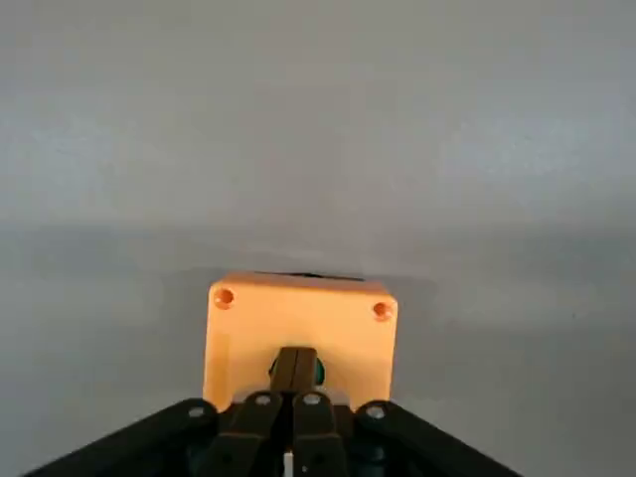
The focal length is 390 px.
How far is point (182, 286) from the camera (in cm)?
22.9
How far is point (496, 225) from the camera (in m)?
0.23
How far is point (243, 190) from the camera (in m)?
0.22
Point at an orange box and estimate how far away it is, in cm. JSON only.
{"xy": [261, 313], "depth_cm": 16.4}
